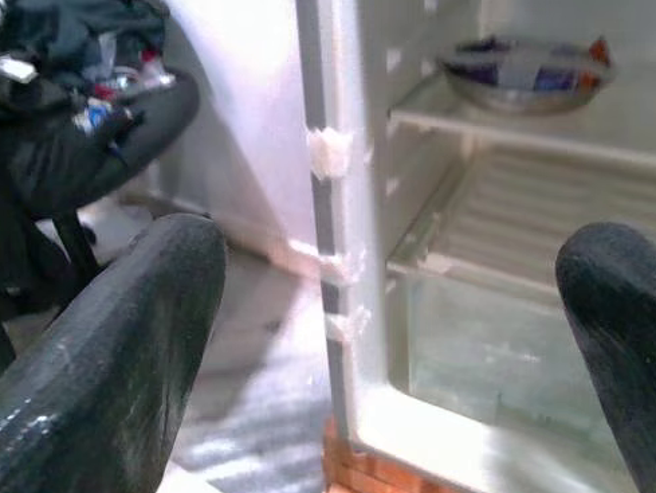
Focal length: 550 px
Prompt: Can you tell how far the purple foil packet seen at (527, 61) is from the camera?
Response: 49.8 cm

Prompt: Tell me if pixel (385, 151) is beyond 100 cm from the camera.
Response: No

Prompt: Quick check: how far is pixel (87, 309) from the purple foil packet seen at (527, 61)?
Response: 51.6 cm

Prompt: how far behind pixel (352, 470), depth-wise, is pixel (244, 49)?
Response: 21.0 cm

